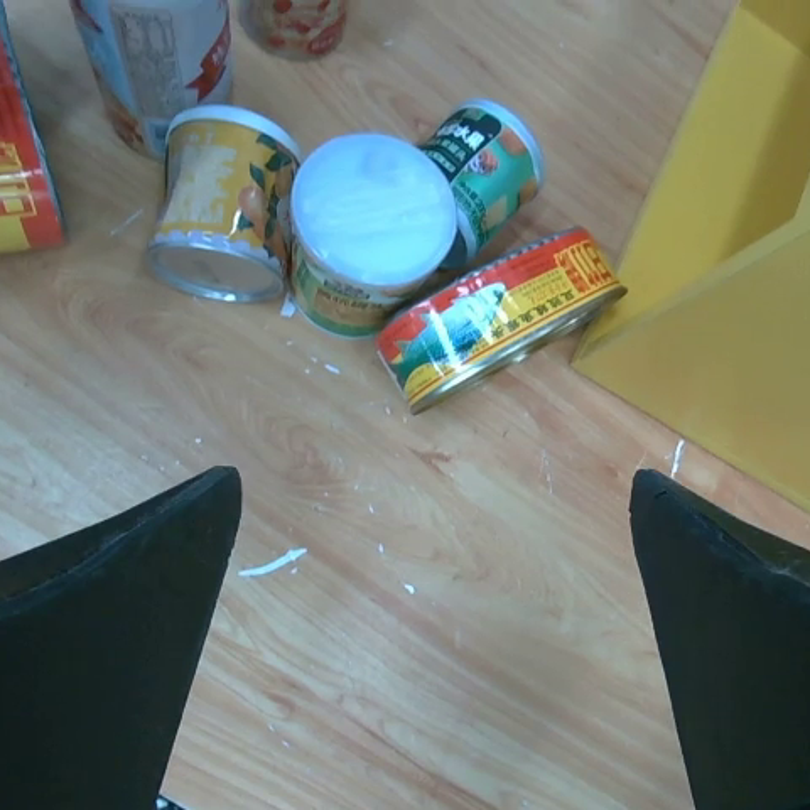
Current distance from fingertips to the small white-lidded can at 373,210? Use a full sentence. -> The separation between the fingertips and the small white-lidded can at 373,210 measures 18.3 centimetres.
